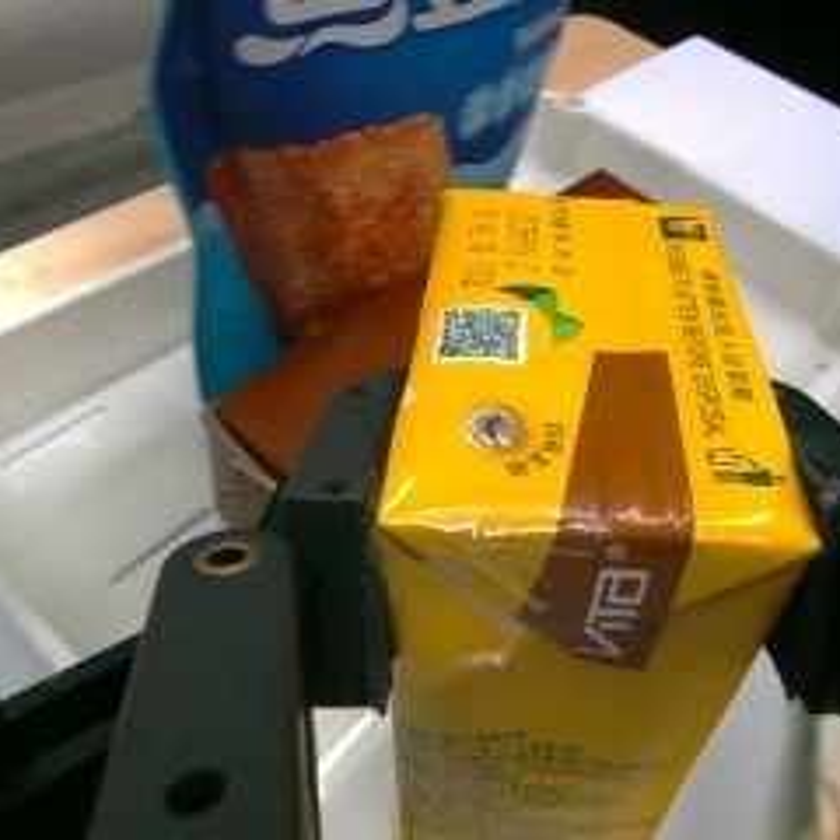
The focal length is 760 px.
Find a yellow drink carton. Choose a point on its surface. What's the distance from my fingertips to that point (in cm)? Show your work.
Where the fingertips would meet: pixel (555, 463), depth ≈ 11.2 cm
Yellow drink carton: pixel (596, 533), depth ≈ 7.1 cm
Forward = object depth - fingertip depth = 7.1 - 11.2 = -4.1 cm
Right of the fingertips ≈ 0.0 cm
Down from the fingertips ≈ 0.4 cm
Straight-line distance = √(forward² + right² + down²) = √((-4.1)² + 0.0² + 0.4²) = 4.1 cm
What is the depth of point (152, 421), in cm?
25.0
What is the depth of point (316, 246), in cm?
21.2
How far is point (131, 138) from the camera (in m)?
1.46
